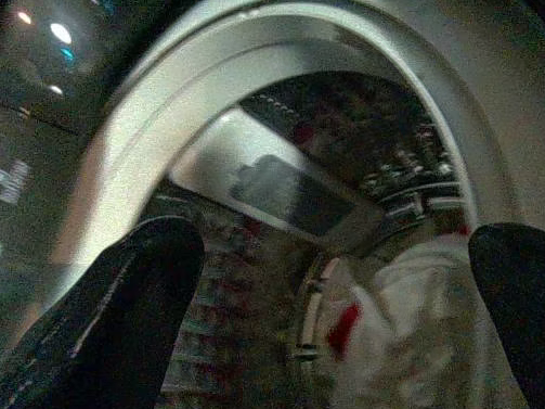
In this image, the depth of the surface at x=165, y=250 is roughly 3 inches.
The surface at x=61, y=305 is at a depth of 3 inches.
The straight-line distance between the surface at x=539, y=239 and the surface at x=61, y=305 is 3 inches.
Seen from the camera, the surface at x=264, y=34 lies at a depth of 11 inches.
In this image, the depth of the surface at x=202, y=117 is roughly 14 inches.
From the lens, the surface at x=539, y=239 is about 3 inches away.
